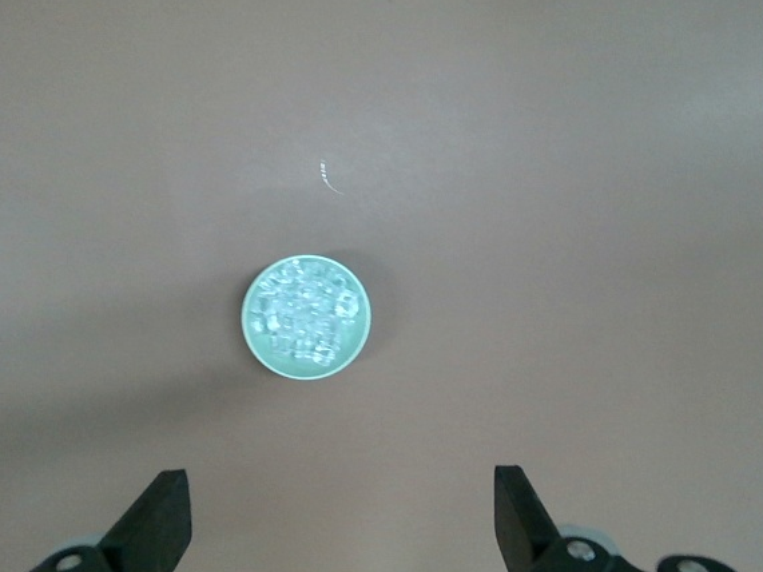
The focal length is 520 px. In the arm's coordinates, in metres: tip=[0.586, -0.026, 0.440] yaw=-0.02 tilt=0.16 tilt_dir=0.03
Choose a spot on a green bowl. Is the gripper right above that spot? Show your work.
Green bowl: pixel (303, 342)
Going straight down, the gripper lands at: (305, 303)
Error right in the picture ≈ -0.002 m
Error up in the picture ≈ -0.045 m
Picture right, in the arm's axes = (cos(yaw), sin(yaw)) = (cos(-0.02), sin(-0.02)) = (1.000, -0.020)
Picture up, in the arm's axes = (-sin(yaw), cos(yaw)) = (0.020, 1.000)
Move = error right * picture right + error up * picture up = -0.002 * (1.000, -0.020) + (-0.045) * (0.020, 1.000) = (-0.003, -0.045) m
Target = tip + move = (0.586, -0.026) + (-0.003, -0.045) = (0.583, -0.071) m
Distance to move = sqrt((-0.003)^2 + (-0.045)^2) = 0.045 m
Lined up (within 0.02 m)? 0.045 >= 0.02, so no
